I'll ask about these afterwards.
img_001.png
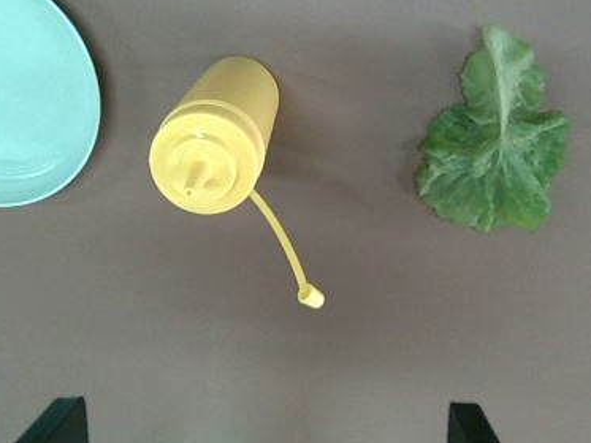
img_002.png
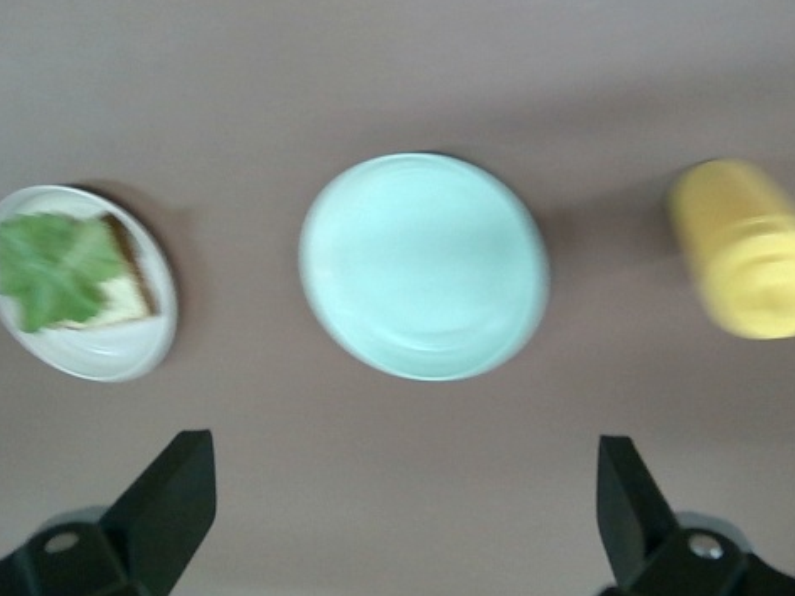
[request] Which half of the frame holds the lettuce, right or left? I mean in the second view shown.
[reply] left
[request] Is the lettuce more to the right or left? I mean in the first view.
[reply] right
